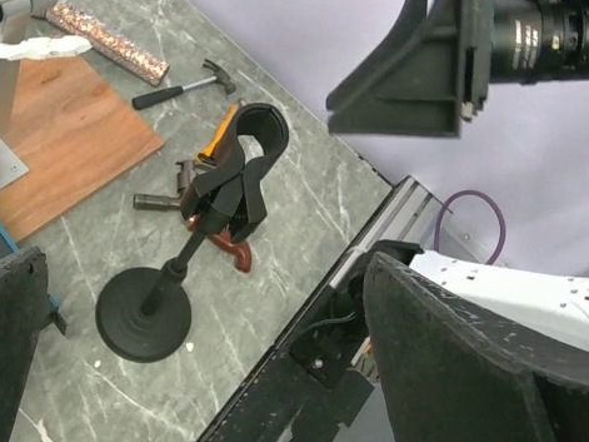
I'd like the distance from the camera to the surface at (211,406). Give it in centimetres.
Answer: 61 cm
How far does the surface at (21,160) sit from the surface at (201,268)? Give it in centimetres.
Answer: 26 cm
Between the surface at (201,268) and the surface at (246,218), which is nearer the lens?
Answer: The surface at (246,218)
